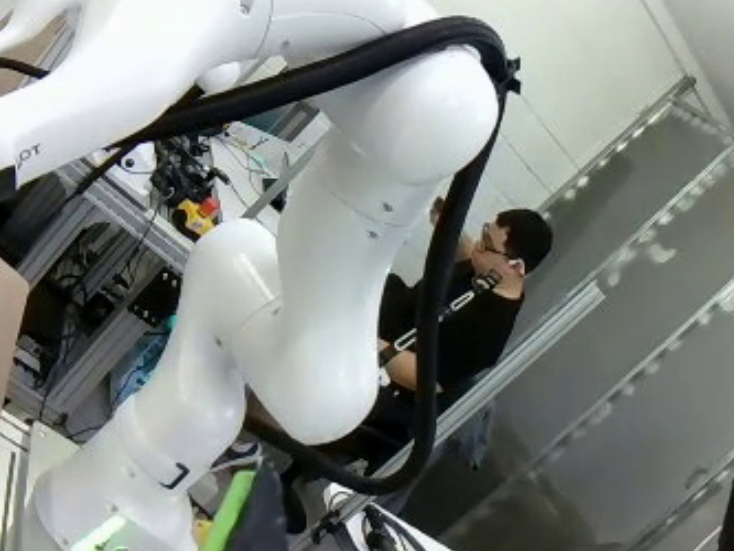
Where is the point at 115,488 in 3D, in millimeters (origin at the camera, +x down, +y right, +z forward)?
(217, -265, 787)

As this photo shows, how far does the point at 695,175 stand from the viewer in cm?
346.8

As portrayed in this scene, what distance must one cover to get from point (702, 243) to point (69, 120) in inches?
128.04

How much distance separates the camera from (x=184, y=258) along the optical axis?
72.71 inches

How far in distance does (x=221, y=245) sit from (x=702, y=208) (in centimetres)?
303.7

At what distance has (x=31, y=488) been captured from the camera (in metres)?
0.830

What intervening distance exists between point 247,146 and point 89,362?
3.650ft

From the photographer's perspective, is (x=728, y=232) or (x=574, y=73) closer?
(x=728, y=232)

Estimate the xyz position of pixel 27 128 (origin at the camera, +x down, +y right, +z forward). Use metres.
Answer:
(-0.069, -0.161, 0.352)

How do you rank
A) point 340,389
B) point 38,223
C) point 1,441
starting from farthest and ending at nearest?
point 38,223, point 1,441, point 340,389

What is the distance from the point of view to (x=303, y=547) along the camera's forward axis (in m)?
1.148

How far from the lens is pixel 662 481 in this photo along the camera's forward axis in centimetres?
268.6

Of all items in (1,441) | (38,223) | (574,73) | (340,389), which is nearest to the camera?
(340,389)

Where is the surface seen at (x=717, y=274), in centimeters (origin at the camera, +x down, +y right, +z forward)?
(-0.9, 142.9, 306.1)

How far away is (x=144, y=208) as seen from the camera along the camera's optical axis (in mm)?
1780

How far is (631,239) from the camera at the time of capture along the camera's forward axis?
349.2cm

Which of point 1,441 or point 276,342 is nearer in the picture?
point 276,342

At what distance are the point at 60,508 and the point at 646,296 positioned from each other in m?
2.894

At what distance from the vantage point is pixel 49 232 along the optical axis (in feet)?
5.867

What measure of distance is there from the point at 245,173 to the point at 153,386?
1.888m

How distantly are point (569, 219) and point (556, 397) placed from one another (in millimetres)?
1029

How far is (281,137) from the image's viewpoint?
2915mm

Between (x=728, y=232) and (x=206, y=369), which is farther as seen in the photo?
(x=728, y=232)
